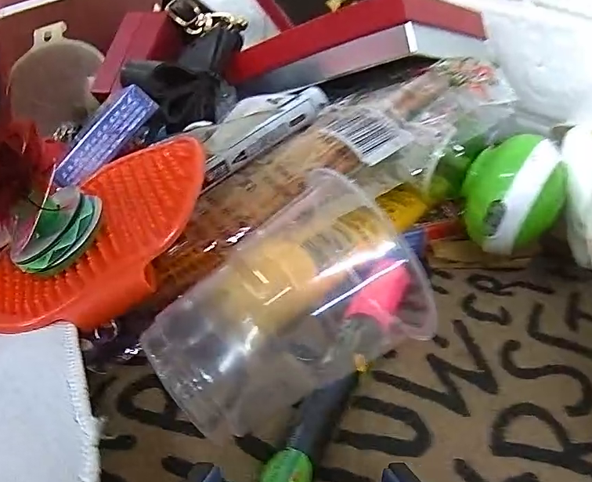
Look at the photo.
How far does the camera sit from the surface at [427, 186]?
277 mm.
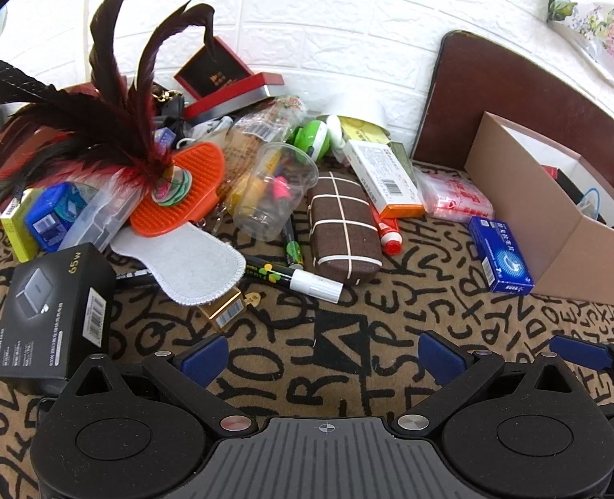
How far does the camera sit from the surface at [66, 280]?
156 mm.
